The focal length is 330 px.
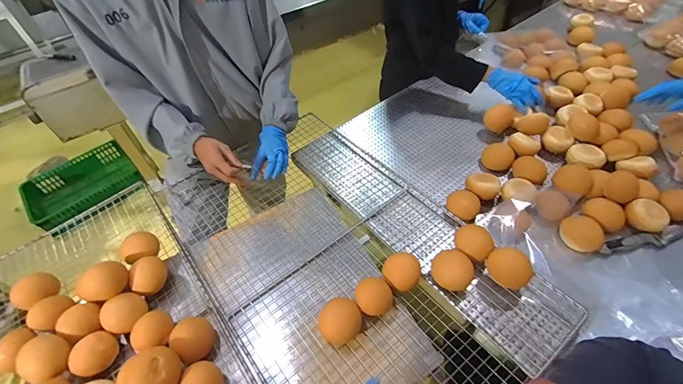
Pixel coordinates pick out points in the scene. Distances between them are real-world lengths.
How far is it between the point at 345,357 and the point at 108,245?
2.045 ft

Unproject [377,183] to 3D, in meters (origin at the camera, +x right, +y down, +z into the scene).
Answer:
(0.095, -0.022, 0.889)

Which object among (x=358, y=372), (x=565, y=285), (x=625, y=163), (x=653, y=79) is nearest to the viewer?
(x=358, y=372)

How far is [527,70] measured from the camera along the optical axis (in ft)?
3.546

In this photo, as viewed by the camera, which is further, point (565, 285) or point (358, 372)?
point (565, 285)

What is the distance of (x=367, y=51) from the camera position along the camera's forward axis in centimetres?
200.1

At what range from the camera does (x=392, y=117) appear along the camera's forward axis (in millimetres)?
1078

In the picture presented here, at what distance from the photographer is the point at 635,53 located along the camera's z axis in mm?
1199

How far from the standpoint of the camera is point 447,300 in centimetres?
66.5

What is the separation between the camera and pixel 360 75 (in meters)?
2.055

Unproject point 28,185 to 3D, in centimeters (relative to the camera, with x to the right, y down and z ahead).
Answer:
(-182.3, -3.7, 193.9)

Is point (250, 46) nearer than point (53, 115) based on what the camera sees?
Yes

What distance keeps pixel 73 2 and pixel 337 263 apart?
2.563 ft

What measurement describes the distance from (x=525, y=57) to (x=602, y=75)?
234 millimetres

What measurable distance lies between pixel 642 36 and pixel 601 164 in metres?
0.776

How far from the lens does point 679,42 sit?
1083 millimetres

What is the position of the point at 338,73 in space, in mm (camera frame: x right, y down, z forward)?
(-20, -720, 2026)

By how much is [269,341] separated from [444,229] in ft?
1.483

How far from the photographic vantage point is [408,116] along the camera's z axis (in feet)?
3.525

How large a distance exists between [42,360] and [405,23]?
3.934 ft

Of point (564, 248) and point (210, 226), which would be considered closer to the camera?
point (564, 248)

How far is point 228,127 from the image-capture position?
0.940 metres

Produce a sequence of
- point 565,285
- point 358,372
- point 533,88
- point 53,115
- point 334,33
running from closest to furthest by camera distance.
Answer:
point 358,372 → point 565,285 → point 533,88 → point 53,115 → point 334,33
